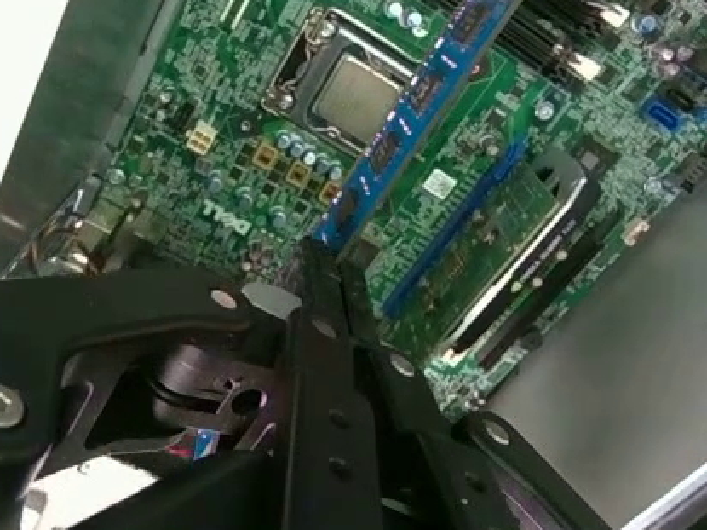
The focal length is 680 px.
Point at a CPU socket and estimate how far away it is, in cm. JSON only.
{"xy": [339, 79], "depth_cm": 30.1}
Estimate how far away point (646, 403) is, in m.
0.276
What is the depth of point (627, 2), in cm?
27.9
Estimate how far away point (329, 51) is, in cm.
29.6
